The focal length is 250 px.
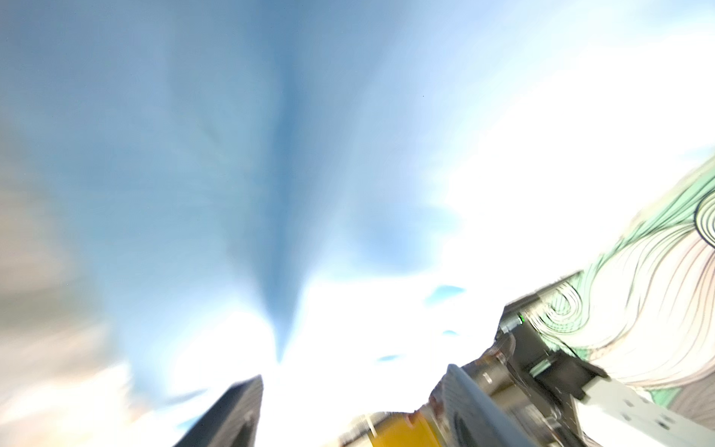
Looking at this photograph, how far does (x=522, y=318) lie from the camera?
0.43 m

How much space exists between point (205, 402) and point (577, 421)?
426mm

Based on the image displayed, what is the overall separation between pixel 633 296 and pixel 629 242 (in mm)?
108

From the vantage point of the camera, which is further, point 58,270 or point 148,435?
point 148,435

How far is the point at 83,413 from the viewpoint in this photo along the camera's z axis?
82mm

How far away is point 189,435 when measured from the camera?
0.196ft

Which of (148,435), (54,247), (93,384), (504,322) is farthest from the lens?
(504,322)

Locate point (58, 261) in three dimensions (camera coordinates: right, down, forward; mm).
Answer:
(-64, 7, 53)

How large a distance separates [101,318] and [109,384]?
0.03 m

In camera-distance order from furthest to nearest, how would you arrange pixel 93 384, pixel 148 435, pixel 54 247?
pixel 148 435 > pixel 93 384 > pixel 54 247

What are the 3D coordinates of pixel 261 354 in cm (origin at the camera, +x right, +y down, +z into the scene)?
(-4.3, 5.5, 11.1)

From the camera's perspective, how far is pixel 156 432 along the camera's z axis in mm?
113

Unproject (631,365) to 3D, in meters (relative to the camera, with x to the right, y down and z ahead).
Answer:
(0.593, 0.287, 0.550)

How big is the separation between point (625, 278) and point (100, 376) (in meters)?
0.81

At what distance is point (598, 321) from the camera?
58.8 cm

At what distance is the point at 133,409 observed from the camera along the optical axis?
0.10 meters

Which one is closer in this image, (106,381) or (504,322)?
(106,381)

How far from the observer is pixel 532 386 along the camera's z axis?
0.36 m

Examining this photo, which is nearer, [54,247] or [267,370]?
[54,247]

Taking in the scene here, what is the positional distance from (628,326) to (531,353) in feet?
1.17

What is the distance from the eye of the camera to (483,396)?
7.4cm

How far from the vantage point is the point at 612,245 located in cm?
55.9

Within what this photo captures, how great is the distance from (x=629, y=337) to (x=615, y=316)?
4.3 cm
